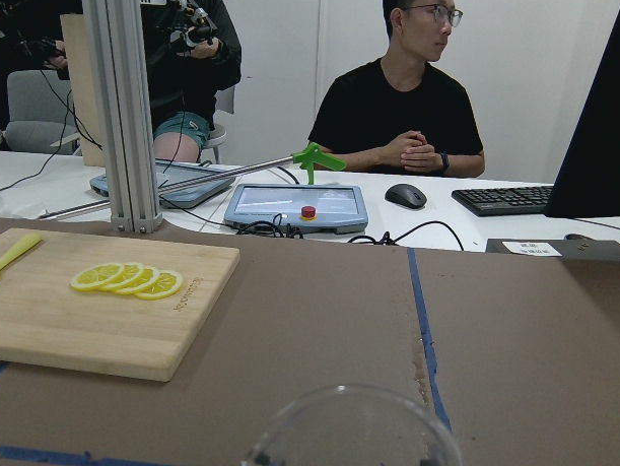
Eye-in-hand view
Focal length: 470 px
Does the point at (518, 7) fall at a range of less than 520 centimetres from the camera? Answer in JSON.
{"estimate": true}
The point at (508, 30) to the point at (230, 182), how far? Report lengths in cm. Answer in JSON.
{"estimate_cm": 183}
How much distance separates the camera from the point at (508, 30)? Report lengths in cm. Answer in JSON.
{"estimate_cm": 229}
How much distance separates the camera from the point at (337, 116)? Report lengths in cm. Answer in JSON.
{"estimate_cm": 148}
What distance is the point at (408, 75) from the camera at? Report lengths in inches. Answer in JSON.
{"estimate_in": 56}
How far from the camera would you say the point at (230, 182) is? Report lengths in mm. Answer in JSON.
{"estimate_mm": 1175}
